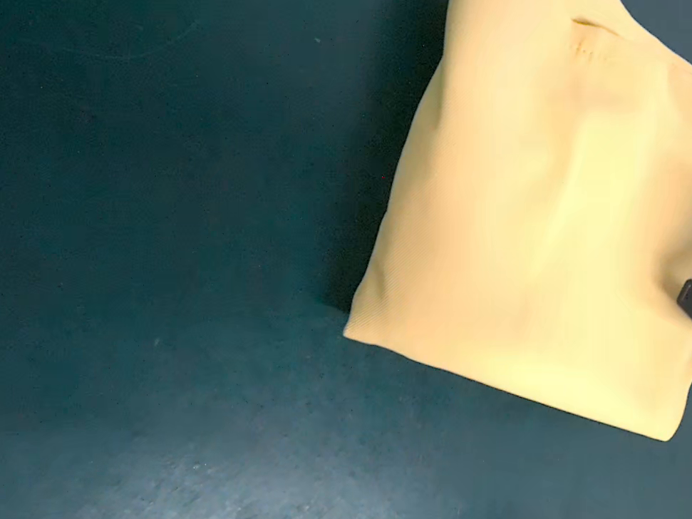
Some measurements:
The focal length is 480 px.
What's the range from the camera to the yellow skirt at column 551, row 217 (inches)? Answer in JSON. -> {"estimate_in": 7.8}
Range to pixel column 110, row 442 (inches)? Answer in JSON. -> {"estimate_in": 6.9}
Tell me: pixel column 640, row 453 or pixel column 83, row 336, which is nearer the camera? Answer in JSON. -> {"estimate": "pixel column 83, row 336"}
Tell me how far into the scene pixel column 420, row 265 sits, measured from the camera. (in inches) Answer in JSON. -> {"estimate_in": 7.2}
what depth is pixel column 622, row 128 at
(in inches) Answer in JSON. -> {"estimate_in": 8.2}
